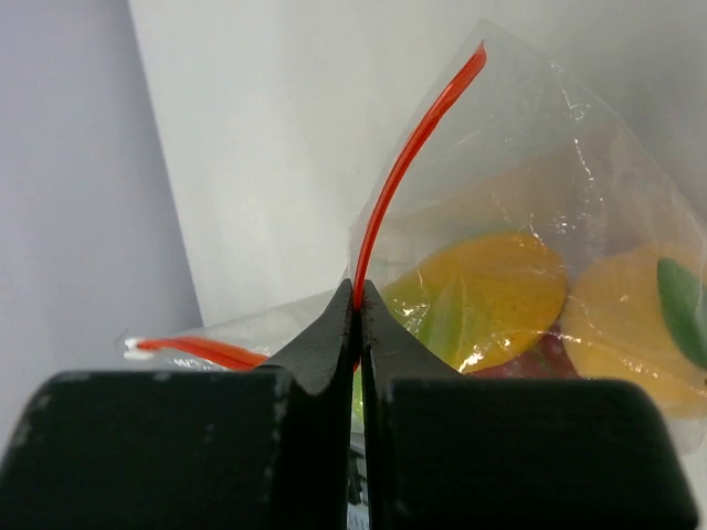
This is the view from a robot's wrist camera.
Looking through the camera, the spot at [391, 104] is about 32.1cm away.
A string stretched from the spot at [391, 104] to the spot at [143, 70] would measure 44.5cm.
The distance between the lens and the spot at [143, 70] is 58.9cm.
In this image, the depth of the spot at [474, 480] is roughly 3.2cm.
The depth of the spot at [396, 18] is 29.9cm.
